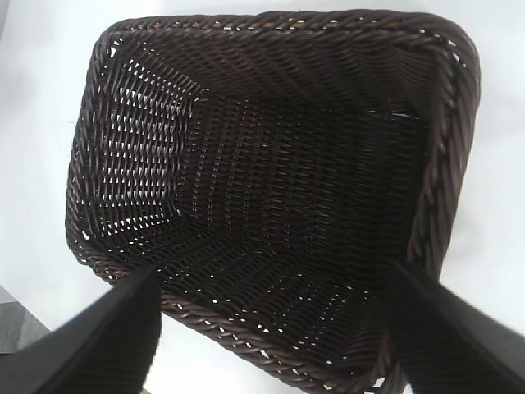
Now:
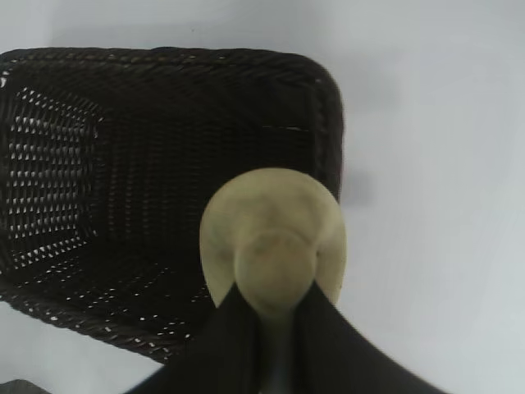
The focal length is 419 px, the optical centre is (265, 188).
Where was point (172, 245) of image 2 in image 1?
[253, 232]
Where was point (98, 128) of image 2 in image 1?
[193, 108]
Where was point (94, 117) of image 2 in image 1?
[191, 97]
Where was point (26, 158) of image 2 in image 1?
[124, 129]
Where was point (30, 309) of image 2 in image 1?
[110, 277]
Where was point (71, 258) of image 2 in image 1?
[154, 233]
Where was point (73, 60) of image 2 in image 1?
[179, 28]
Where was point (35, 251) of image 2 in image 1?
[122, 222]
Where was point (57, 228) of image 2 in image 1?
[144, 202]
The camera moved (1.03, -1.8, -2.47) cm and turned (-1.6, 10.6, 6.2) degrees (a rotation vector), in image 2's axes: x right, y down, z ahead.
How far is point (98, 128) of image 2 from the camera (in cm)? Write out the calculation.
In image 1: (193, 108)
Lens distortion: small
Corrected for the turn = (193, 108) rotated by (1.6, -10.6, -6.2) degrees = (99, 104)
Disparity in y = 104 - 128 = -24 px
Pixels from centre = 104 - 188 = -84 px
Depth = (focal length * move down - pixels from centre * move ahead) / disparity = (419 * (-1.8) - (-84) * (-2.47)) / (-24) = (-754.2 - 207.48) / (-24) = -961.68 / (-24) = 40.1 cm
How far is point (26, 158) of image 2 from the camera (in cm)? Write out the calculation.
In image 1: (124, 129)
Lens distortion: small
Corrected for the turn = (124, 129) rotated by (1.6, -10.6, -6.2) degrees = (23, 133)
Disparity in y = 133 - 158 = -25 px
Pixels from centre = 133 - 188 = -55 px
Depth = (focal length * move down - pixels from centre * move ahead) / disparity = (419 * (-1.8) - (-55) * (-2.47)) / (-25) = (-754.2 - 135.85) / (-25) = -890.05 / (-25) = 35.6 cm
